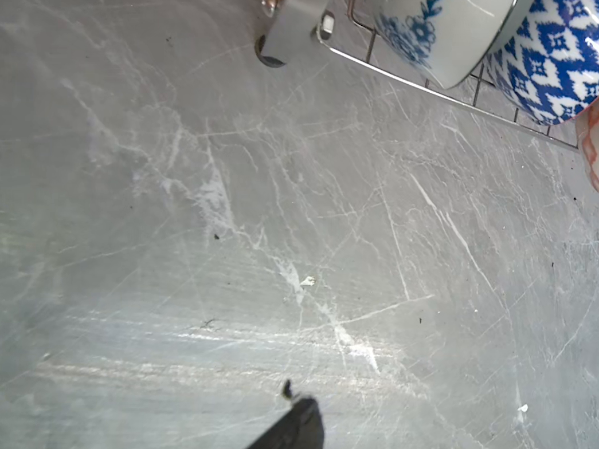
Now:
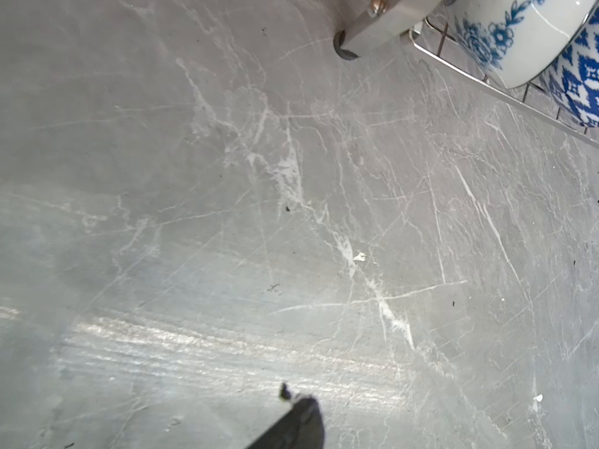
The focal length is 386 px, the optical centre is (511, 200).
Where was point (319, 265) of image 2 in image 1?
[260, 294]
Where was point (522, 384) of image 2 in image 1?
[504, 396]
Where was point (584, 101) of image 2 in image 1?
[535, 98]
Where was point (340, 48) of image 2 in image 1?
[261, 55]
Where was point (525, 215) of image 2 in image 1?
[494, 219]
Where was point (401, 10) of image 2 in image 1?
[293, 5]
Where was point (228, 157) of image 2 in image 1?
[138, 185]
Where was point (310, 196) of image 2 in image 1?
[242, 220]
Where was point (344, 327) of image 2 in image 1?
[296, 358]
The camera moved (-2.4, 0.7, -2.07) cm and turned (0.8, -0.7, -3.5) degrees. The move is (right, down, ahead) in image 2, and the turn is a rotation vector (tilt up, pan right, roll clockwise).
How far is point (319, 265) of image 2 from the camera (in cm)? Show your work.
Match in image 1: (260, 294)
Lens distortion: small
Corrected for the turn = (260, 294) rotated by (-0.8, 0.7, 3.5) degrees = (260, 284)
Shift in x = 260 - 319 = -59 px
Pixels from centre = 260 - 511 = -251 px
Depth = (focal length * move right - pixels from centre * move ahead) / shift = (386 * (-2.4) - (-251) * (-2.07)) / (-59) = (-926.4 - 519.57) / (-59) = -1445.97 / (-59) = 24.5 cm
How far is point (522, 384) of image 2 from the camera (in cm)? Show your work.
Match in image 1: (504, 396)
Lens distortion: small, but non-square pixels can throw off triangulation
Estimated depth ~ 38.4 cm
